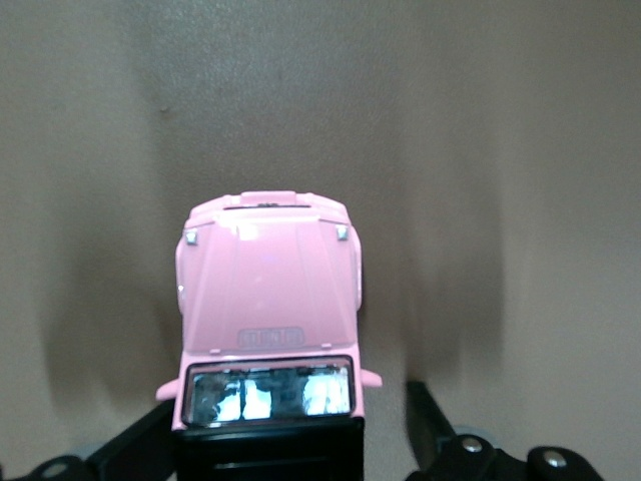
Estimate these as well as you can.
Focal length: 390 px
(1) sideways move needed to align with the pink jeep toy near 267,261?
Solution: left 0.5 centimeters
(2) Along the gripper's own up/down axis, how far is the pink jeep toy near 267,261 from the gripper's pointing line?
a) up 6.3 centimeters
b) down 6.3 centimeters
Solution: a
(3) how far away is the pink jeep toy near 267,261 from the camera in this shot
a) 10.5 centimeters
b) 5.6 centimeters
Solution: a
